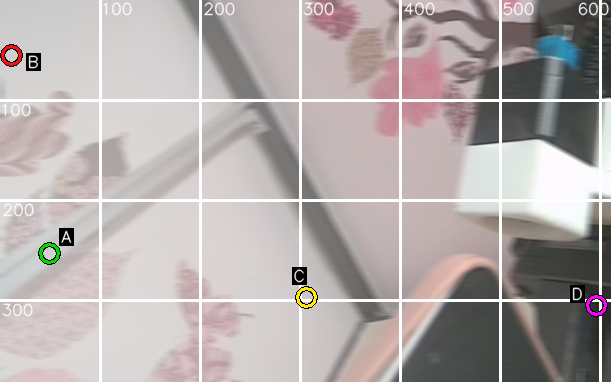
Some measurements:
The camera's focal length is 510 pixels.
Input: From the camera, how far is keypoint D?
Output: approximately 6.8 inches
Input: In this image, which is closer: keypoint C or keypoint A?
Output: keypoint A
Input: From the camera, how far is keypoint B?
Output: approximately 27.6 inches
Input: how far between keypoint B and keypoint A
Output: approximately 8.7 inches
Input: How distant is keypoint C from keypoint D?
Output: approximately 31.7 inches
